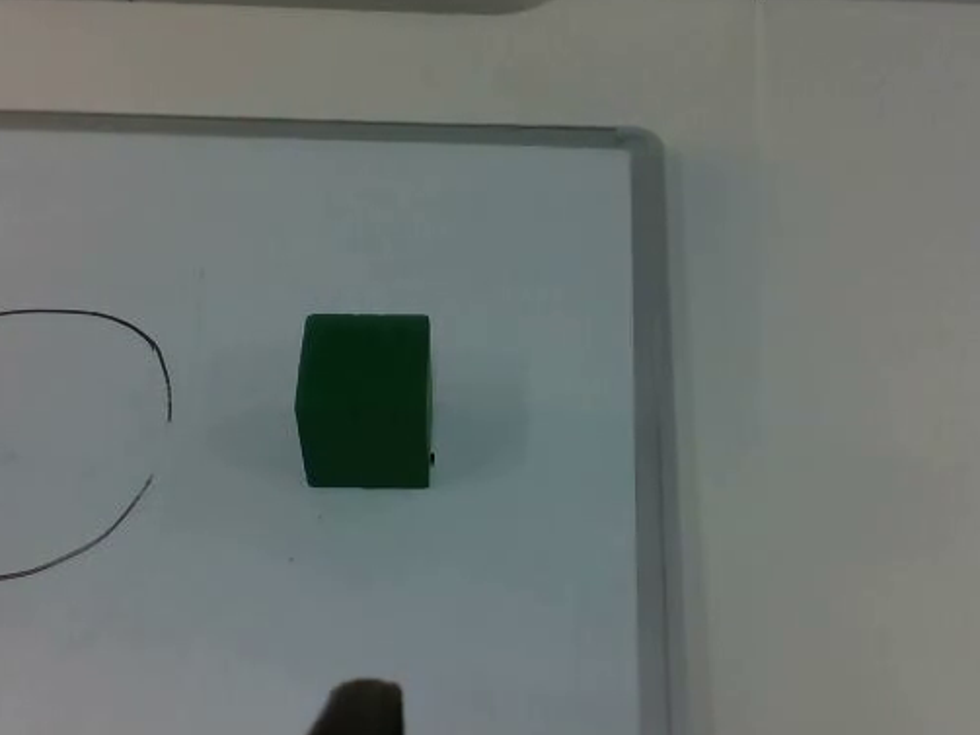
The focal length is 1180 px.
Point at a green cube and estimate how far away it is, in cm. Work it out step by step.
Position in the image: (363, 388)
Endpoints: (361, 485), (365, 315)
Size in the image = √((365 - 361)² + (485 - 315)²) = 170 px
Real size ≈ 6.6 cm
Distance = focal length · real size / size in the image = 1180 · 6.6 / 170 = 45.8 cm
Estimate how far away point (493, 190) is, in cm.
58.9
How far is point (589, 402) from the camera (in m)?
0.499
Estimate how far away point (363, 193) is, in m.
0.590
